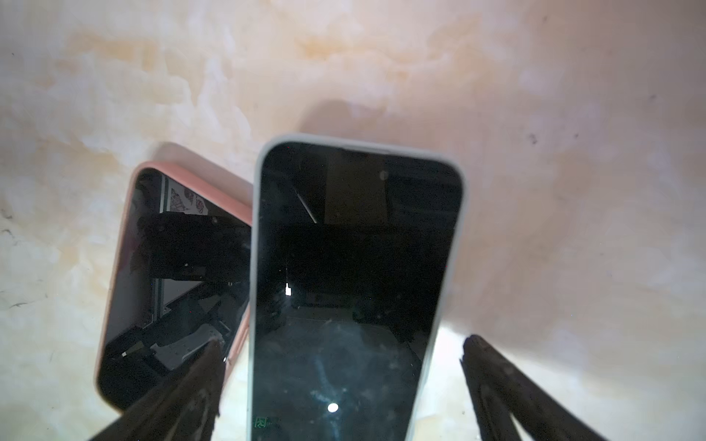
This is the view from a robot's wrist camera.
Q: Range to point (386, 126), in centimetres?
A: 9.6 cm
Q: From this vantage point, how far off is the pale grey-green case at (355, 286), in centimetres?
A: 9.5 cm
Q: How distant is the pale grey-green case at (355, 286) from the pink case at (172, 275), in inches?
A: 3.5 in
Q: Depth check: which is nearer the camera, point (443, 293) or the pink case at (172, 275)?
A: Point (443, 293)
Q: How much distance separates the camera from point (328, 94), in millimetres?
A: 98 mm
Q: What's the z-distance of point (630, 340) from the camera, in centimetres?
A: 9.2 cm
